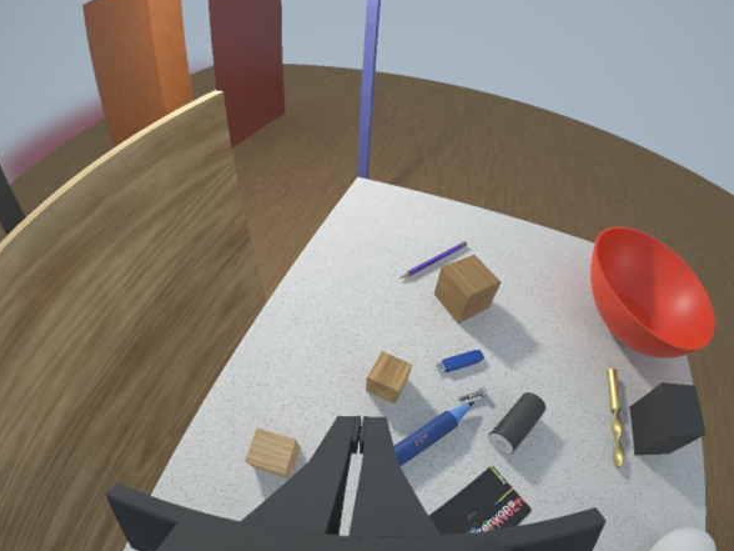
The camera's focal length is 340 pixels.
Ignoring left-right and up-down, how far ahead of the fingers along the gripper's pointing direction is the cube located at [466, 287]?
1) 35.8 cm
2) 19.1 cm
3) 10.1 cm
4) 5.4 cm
2)
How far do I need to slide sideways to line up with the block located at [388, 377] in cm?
1.0 cm to the right.
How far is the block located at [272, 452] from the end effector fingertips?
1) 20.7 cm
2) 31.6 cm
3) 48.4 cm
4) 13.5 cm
4)
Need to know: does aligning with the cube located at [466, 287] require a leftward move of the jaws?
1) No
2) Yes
1)
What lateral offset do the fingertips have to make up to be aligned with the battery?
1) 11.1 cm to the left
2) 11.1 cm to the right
2)
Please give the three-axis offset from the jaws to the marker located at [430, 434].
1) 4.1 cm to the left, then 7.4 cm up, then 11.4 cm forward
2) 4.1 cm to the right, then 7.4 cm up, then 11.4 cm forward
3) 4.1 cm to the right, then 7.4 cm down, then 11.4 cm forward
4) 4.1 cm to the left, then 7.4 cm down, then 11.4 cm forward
3)
